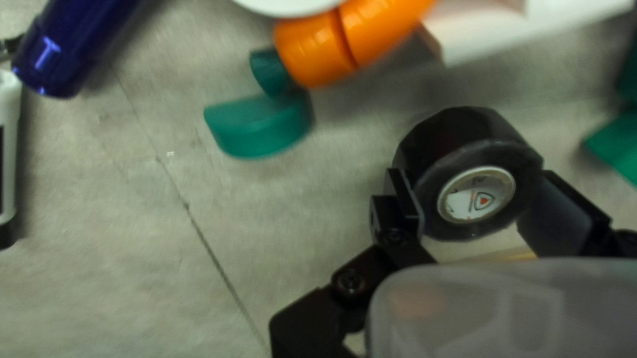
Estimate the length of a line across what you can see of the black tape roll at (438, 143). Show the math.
True size ~ 5.7 cm
Edges: (444, 110), (498, 229)
Size in pixels = sqrt((498 - 444)**2 + (229 - 110)**2) = 131 px
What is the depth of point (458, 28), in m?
0.130
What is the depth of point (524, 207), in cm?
14.9
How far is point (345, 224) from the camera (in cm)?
24.9
